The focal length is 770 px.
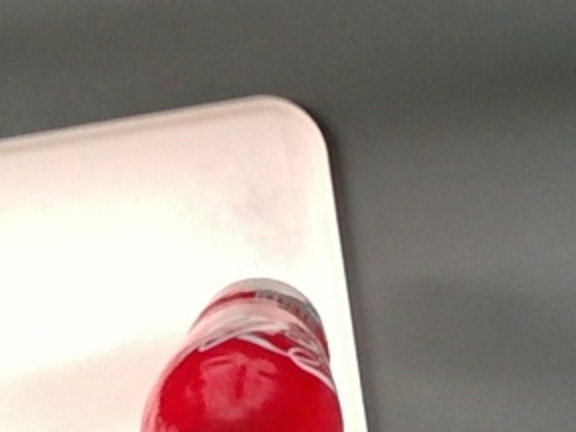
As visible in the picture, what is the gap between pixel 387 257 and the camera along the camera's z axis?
0.43m

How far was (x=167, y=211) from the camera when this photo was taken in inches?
17.04

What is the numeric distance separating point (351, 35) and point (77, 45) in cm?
15.4

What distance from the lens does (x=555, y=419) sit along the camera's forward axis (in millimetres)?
423

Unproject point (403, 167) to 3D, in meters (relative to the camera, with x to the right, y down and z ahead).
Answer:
(0.062, -0.026, 0.424)

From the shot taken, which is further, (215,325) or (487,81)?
(487,81)

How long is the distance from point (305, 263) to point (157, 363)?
0.10 meters

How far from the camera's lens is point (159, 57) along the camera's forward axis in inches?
16.96

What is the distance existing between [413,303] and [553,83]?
0.459 ft

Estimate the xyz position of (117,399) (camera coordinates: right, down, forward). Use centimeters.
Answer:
(-9.9, 10.6, 43.9)

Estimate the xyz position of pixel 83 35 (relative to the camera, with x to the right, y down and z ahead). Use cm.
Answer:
(-11.6, -10.2, 43.3)

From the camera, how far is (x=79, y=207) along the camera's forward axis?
0.44m

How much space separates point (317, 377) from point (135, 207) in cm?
27.7

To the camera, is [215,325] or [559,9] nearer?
[215,325]

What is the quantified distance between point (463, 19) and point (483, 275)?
0.14 meters

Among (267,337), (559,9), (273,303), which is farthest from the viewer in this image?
(559,9)

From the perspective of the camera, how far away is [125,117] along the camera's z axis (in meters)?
0.43

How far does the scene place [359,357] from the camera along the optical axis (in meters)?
0.43

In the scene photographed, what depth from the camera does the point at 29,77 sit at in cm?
43.6

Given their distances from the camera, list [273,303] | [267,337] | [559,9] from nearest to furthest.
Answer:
[267,337] < [273,303] < [559,9]

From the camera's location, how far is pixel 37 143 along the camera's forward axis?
437 millimetres

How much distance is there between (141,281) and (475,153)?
7.80 inches
